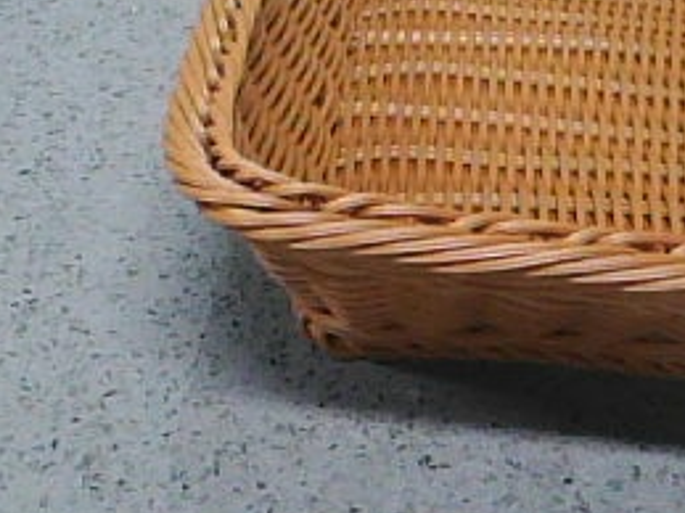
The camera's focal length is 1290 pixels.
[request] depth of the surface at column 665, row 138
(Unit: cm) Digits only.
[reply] 40
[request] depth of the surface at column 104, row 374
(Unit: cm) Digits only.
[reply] 32
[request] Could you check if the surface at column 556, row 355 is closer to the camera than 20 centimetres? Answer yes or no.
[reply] No
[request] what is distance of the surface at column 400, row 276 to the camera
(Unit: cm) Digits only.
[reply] 28
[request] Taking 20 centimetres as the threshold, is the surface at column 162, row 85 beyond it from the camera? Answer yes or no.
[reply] Yes
